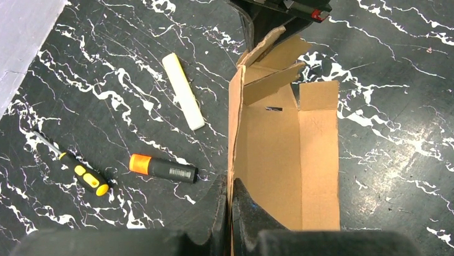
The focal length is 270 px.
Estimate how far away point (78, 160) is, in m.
0.445
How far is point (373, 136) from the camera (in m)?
0.335
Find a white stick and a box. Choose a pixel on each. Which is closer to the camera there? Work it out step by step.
White stick: at (184, 94), depth ≈ 39.0 cm
Box: at (282, 139), depth ≈ 32.4 cm
Compare the depths: 32.4 < 39.0
Closer to the camera: box
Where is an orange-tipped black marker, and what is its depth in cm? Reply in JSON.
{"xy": [146, 165], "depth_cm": 39.7}
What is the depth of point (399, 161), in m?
0.326
